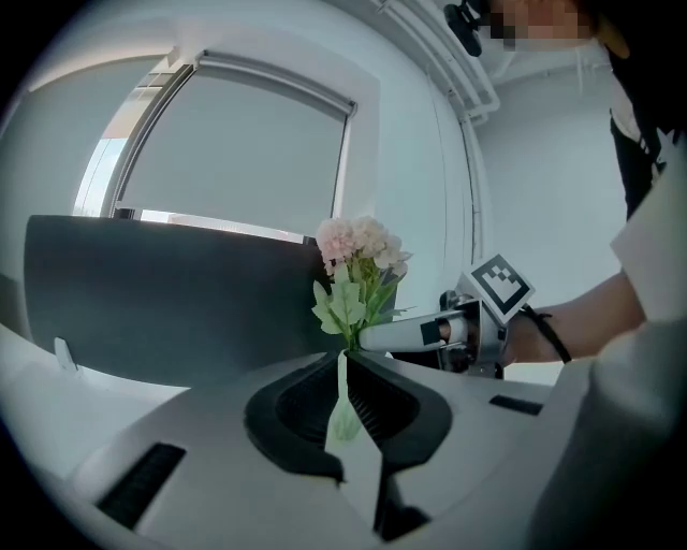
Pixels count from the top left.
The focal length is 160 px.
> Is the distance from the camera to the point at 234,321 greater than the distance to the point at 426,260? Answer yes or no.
no
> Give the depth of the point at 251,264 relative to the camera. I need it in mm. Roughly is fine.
Maybe 200 millimeters.
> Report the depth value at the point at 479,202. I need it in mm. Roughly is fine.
It's roughly 954 millimeters from the lens.
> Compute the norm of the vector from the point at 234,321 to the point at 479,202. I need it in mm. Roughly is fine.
~1522 millimeters
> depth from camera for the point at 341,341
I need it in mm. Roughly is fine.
About 288 millimeters.
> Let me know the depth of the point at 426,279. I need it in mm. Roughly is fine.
Somewhere near 597 millimeters.
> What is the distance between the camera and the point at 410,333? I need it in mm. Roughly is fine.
Around 138 millimeters.
